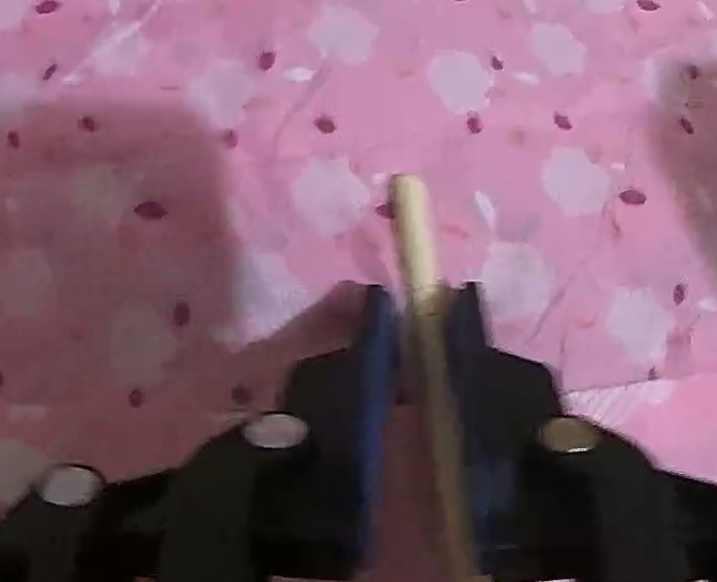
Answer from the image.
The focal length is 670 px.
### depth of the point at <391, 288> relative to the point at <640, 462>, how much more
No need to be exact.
Roughly 5 cm.

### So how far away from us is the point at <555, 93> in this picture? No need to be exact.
Estimated at 14 cm.

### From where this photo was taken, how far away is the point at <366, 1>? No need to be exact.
Around 15 cm.

